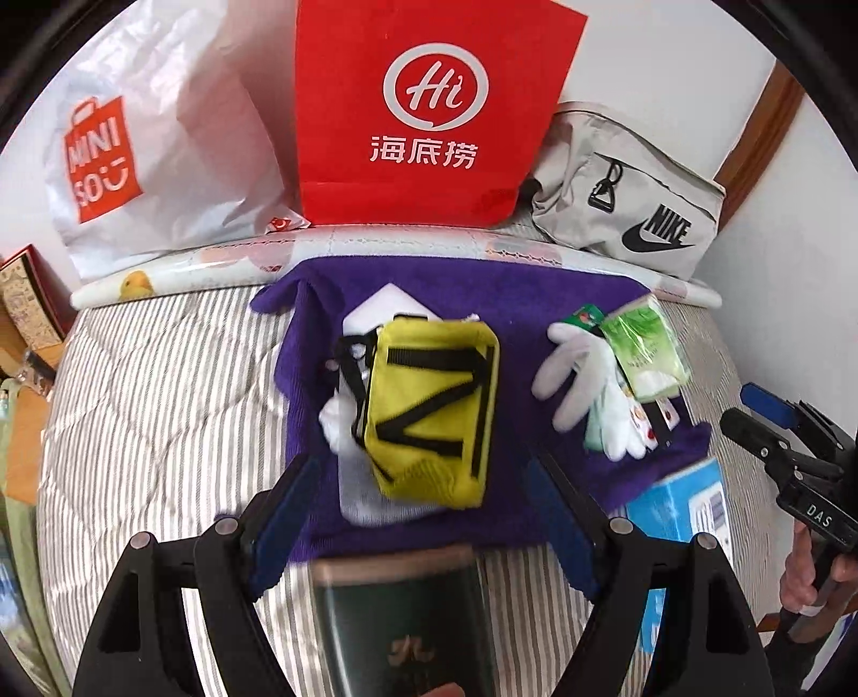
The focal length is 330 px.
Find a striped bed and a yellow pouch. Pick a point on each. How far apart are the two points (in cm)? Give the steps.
Striped bed: at (161, 396), depth ≈ 19.8 cm
Yellow pouch: at (429, 413), depth ≈ 17.9 cm
Difference in the image plane ≈ 21.0 cm
Depth difference = 19.8 − 17.9 = 1.9 cm
Straight-line distance = √(difference in the image plane² + depth difference²) = √(21.0² + 1.9²) = 21.1 cm
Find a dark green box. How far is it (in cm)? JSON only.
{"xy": [402, 628], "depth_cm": 11.5}
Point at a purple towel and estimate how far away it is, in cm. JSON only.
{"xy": [515, 290], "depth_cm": 28.3}
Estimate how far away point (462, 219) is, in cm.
32.2
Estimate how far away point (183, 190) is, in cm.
17.2
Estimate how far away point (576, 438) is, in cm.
23.6
